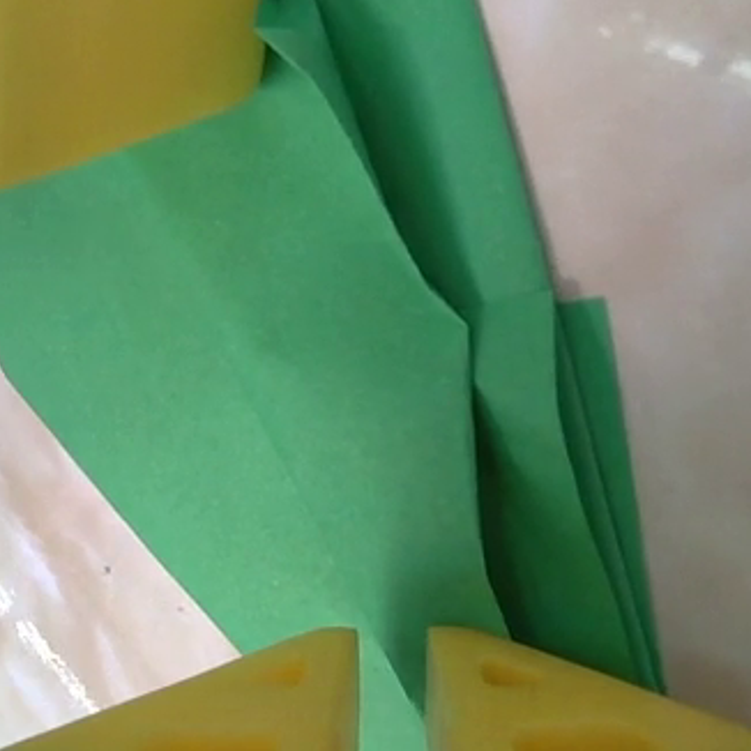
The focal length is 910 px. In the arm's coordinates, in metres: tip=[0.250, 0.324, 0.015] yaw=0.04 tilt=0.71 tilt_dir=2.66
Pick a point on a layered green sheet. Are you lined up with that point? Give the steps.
Layered green sheet: at (282, 319)
Spot straight below the gripper: (421, 654)
Offset right in the picture ≈ -0.017 m
Offset up in the picture ≈ 0.035 m
Picture right, in the arm's axes = (cos(yaw), sin(yaw)) = (cos(0.04), sin(0.04)) = (0.999, 0.040)
Picture up, in the arm's axes = (-sin(yaw), cos(yaw)) = (-0.040, 0.999)
Move = offset right · picture right + offset up · picture up = -0.017 · (0.999, 0.040) + 0.035 · (-0.040, 0.999) = (-0.018, 0.034) m
Goal = tip + move = (0.250, 0.324) + (-0.018, 0.034) = (0.232, 0.358) m
Length of the move = √((-0.018)² + 0.034²) = 0.038 m
Lined up (within 0.02 m)? 0.038 ≥ 0.02, so no
